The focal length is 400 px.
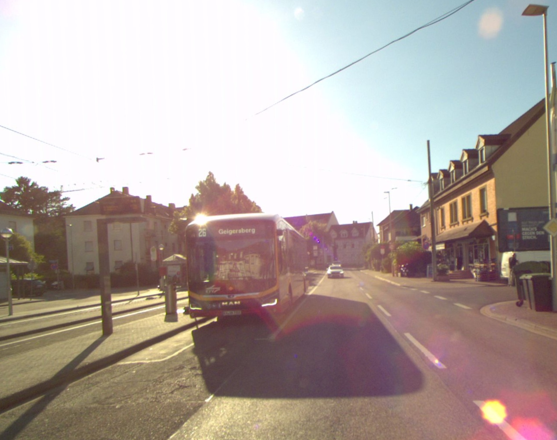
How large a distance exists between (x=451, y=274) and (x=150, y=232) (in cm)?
4647

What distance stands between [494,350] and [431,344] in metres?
1.23

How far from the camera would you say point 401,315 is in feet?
39.1

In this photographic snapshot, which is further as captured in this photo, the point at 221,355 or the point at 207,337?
the point at 207,337

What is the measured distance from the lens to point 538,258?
64.9 ft

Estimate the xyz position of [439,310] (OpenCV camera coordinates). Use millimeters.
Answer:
(5520, 3049, 12508)

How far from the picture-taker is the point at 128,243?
2350 inches

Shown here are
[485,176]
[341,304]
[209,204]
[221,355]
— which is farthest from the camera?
[209,204]

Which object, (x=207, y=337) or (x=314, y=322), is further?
(x=314, y=322)

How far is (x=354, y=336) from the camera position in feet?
29.0

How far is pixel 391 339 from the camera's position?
8.15 meters

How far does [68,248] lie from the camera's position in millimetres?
60790

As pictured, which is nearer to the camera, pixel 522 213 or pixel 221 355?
pixel 221 355

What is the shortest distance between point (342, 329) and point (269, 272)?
312 cm

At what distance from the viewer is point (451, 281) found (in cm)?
2541

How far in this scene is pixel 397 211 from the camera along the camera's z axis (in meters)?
76.0

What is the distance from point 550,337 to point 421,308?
6.16m

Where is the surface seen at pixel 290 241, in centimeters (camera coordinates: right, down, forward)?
(56, 79, 1451)

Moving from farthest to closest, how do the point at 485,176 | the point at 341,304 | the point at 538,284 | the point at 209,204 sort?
the point at 209,204, the point at 485,176, the point at 341,304, the point at 538,284

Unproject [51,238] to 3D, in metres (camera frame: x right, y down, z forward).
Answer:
(-35.23, 3.45, 70.69)

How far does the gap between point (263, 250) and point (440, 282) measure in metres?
19.1

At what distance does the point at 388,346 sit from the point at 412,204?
71.2 m

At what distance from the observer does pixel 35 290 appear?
37.4 m
